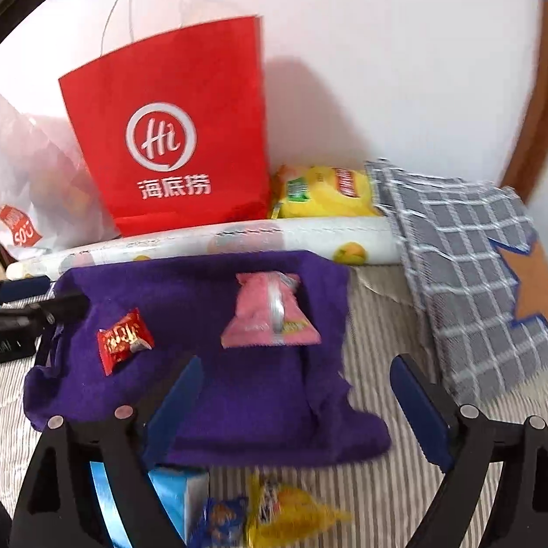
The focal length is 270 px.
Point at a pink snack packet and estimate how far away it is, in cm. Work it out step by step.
Position in the image: (268, 312)
Edges: (268, 271), (271, 346)
Span in the image = √((271 - 268)² + (346 - 271)²) = 75 px
True span ≈ 6.6 cm
Distance from the camera = focal length × true span / span in the image = 270 × 6.6 / 75 = 23.8 cm
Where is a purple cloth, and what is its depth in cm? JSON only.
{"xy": [231, 399], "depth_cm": 22.0}
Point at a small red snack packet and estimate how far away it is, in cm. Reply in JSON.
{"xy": [124, 338], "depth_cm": 22.8}
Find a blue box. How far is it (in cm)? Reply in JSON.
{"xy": [174, 495], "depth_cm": 12.5}
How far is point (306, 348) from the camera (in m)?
0.236
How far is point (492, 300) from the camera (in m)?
0.256
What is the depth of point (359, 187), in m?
0.358
